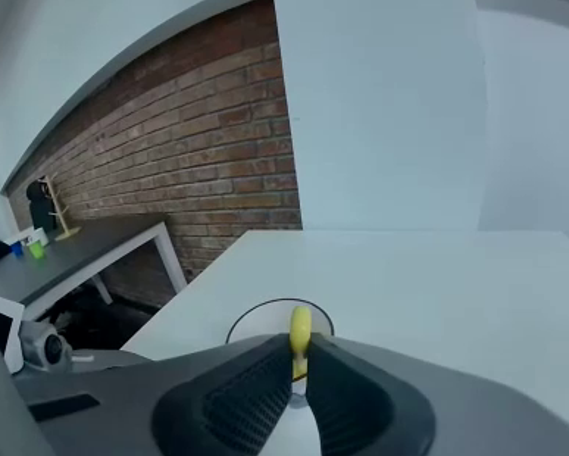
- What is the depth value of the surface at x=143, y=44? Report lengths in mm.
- Estimated at 566mm.
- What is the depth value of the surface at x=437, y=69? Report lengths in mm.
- Estimated at 300mm.
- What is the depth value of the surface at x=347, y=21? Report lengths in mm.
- Estimated at 322mm.
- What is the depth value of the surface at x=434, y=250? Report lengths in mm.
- Estimated at 352mm.
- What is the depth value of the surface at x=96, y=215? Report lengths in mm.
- Estimated at 1196mm.
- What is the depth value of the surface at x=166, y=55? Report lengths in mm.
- Estimated at 645mm.
